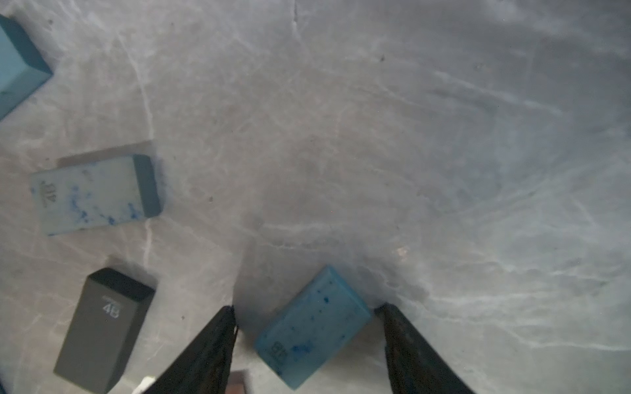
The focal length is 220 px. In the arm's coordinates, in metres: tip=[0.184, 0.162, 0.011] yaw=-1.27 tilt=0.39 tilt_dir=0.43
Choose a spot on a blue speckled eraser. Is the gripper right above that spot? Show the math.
Blue speckled eraser: at (314, 327)
Spot straight below the gripper: (309, 318)
Offset right in the picture: about 0.002 m
Offset up in the picture: about -0.001 m
Picture right, in the arm's axes = (cos(yaw), sin(yaw)) = (cos(-1.27), sin(-1.27)) = (0.296, -0.955)
Picture up, in the arm's axes = (-sin(yaw), cos(yaw)) = (0.955, 0.296)
Move = offset right * picture right + offset up * picture up = 0.002 * (0.296, -0.955) + (-0.001) * (0.955, 0.296) = (0.000, -0.002) m
New position = tip + move = (0.184, 0.162) + (0.000, -0.002) = (0.184, 0.160) m
Distance to move = sqrt(0.000^2 + (-0.002)^2) = 0.002 m
Lined up (within 0.02 m)? 0.002 < 0.02, so yes
